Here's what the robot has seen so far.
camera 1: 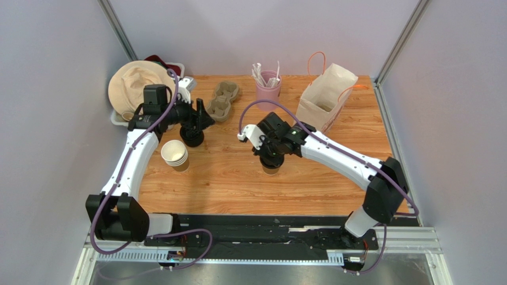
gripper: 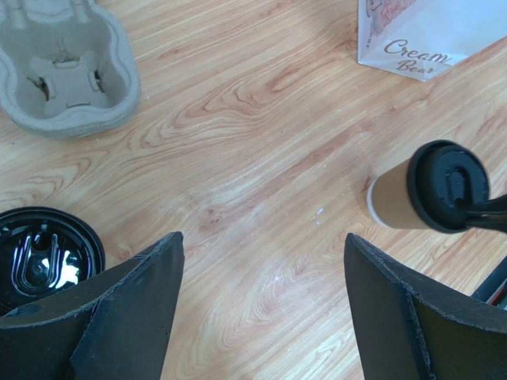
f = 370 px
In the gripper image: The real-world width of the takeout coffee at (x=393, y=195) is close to 107mm.
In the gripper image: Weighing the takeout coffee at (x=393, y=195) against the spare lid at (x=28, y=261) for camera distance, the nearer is the spare lid.
